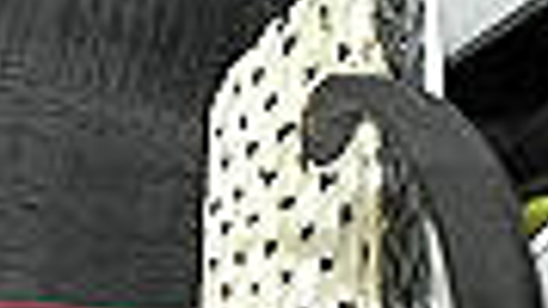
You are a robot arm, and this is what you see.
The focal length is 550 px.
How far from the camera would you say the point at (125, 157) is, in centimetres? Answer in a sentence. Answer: Seen from the camera, the point at (125, 157) lies at a depth of 52.1 centimetres.
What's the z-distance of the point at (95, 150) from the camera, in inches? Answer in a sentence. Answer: From the lens, the point at (95, 150) is about 20.2 inches away.
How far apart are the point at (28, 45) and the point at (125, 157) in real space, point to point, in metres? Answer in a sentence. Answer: Between the point at (28, 45) and the point at (125, 157), the distance is 0.118 metres.
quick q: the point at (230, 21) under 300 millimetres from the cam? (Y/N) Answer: N
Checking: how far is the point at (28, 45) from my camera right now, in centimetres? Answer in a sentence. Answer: From the viewpoint of this photo, the point at (28, 45) is 49.2 centimetres away.
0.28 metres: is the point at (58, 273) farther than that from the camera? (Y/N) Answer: Y
